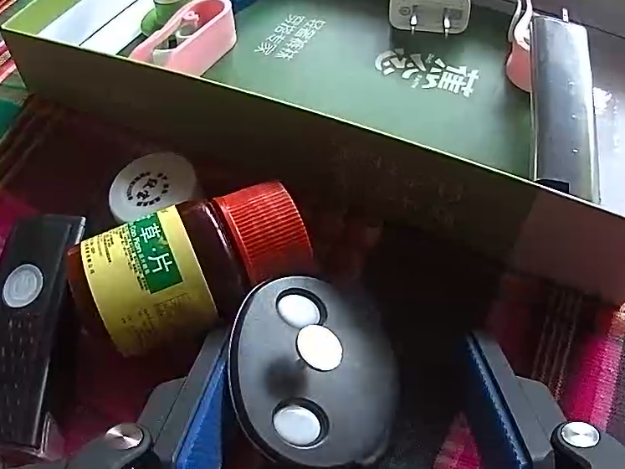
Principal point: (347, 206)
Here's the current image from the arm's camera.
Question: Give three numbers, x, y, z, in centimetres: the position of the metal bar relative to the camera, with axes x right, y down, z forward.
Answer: (7.0, -3.3, 14.9)

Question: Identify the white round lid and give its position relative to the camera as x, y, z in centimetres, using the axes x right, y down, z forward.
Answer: (-5.4, -0.6, 13.7)

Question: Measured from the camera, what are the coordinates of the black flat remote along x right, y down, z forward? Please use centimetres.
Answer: (-8.1, 3.1, 10.5)

